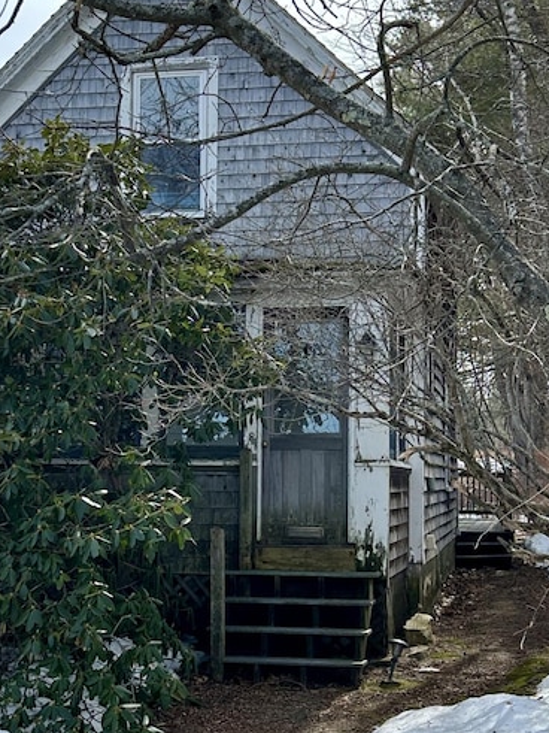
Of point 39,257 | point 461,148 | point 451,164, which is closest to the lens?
point 451,164

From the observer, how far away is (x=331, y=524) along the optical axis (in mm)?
10190

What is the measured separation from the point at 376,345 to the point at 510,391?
1287 millimetres

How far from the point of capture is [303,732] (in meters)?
7.55

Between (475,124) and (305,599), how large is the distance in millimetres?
4236

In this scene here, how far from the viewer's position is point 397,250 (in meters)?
8.20

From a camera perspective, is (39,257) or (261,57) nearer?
(261,57)

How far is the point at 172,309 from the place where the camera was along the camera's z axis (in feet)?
27.1

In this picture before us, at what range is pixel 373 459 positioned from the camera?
9.88 meters

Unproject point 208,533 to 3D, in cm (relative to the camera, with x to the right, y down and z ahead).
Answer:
(-59, 148, 972)

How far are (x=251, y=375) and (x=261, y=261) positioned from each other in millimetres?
1225

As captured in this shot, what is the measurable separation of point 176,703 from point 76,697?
5.15ft

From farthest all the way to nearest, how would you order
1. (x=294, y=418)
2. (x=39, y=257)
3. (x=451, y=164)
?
1. (x=294, y=418)
2. (x=39, y=257)
3. (x=451, y=164)

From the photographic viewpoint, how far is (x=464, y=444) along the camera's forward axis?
8293mm

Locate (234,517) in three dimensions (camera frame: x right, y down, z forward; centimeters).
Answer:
(-35, 134, 975)

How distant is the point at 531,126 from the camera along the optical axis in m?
11.5

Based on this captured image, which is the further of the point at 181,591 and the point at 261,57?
the point at 181,591

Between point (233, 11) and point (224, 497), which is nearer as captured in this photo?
point (233, 11)

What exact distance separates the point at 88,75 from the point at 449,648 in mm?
6702

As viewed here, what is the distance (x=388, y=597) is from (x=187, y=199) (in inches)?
173

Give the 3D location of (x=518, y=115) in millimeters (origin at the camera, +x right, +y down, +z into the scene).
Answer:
(2323, -2389, 10675)

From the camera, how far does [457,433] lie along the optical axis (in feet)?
30.0

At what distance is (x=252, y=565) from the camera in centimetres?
951
